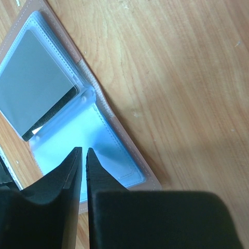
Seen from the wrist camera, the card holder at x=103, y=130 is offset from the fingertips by 0.5 in to the right.
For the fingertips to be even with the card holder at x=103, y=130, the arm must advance 0.4 in.
